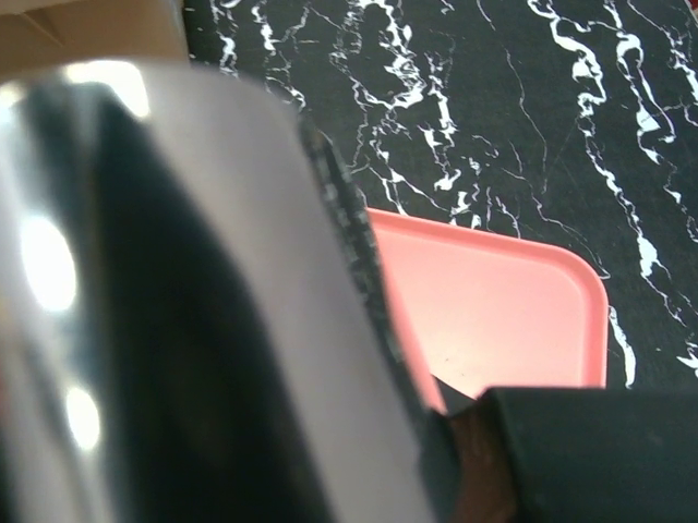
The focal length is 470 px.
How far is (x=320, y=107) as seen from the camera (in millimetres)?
361

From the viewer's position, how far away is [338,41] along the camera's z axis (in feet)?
1.269

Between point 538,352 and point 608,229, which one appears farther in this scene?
point 608,229

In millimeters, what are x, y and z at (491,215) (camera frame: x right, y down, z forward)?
(96, -31, 328)

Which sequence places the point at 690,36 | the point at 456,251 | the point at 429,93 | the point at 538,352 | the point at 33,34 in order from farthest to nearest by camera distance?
the point at 690,36
the point at 429,93
the point at 456,251
the point at 538,352
the point at 33,34

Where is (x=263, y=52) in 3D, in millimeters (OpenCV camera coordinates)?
(-70, -170, 381)

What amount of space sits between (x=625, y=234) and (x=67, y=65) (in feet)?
1.144

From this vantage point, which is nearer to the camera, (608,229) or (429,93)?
(608,229)

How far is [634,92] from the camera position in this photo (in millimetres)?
371

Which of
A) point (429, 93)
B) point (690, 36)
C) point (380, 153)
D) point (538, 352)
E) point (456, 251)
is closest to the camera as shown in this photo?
point (538, 352)

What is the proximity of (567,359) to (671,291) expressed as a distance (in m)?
0.085

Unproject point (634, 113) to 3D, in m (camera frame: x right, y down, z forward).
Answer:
(0.210, -0.109, 0.363)

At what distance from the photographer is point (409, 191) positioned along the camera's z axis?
33.4 cm

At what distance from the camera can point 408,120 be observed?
35.7 cm

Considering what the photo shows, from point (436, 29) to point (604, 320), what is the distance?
260 millimetres

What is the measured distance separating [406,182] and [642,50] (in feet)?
0.740

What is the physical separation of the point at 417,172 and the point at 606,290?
0.144 meters

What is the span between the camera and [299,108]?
1.182 ft

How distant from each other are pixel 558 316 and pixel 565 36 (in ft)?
0.783

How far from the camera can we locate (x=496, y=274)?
30.9 centimetres

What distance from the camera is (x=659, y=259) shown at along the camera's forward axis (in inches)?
12.53

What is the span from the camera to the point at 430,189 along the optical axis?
0.335 meters

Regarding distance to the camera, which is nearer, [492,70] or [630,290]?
[630,290]
